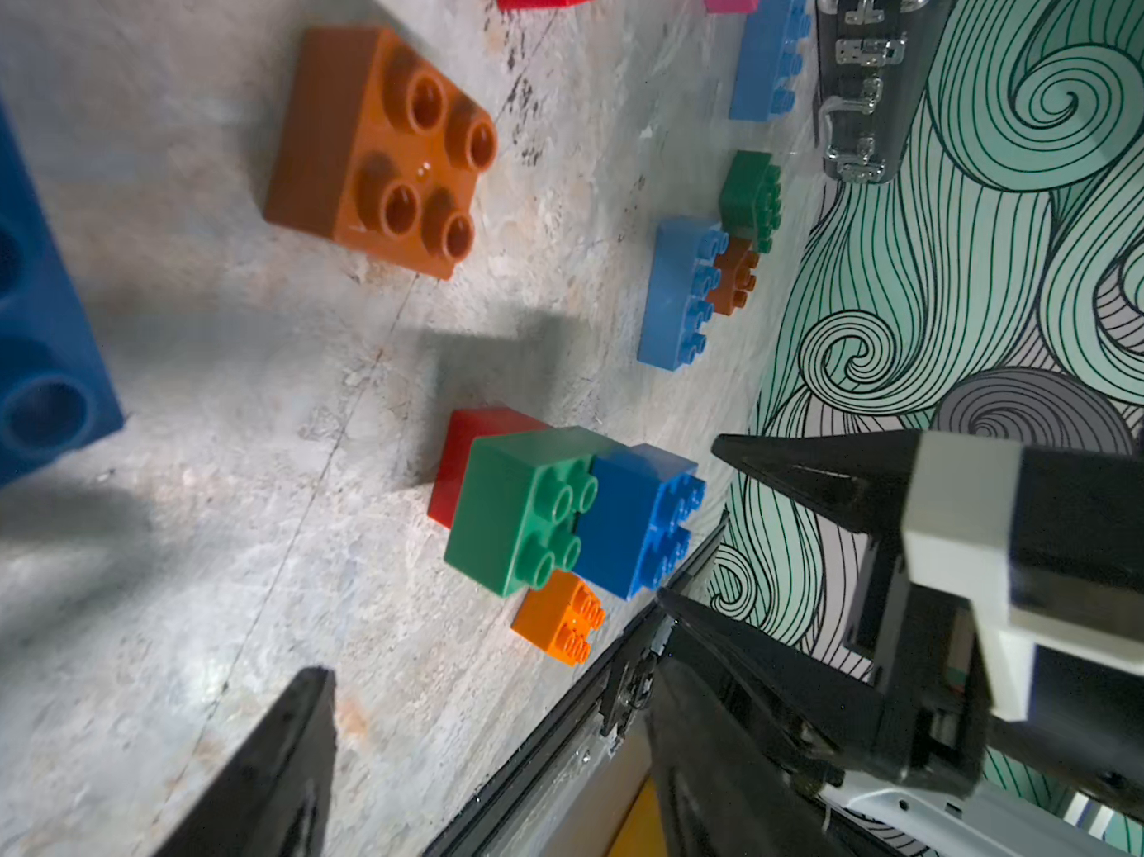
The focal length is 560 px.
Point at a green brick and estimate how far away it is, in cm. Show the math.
Location: (529, 487)
Opposite edges: (462, 483), (573, 523)
Span in the image = sqrt((573 - 462)^2 + (523 - 483)^2) = 118 px
Real span ≈ 2.9 cm
Depth = focal length * real span / span in the image = 560 * 2.9 / 118 = 13.8 cm
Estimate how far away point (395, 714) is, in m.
0.185
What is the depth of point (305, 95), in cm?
9.5
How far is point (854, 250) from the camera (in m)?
0.695
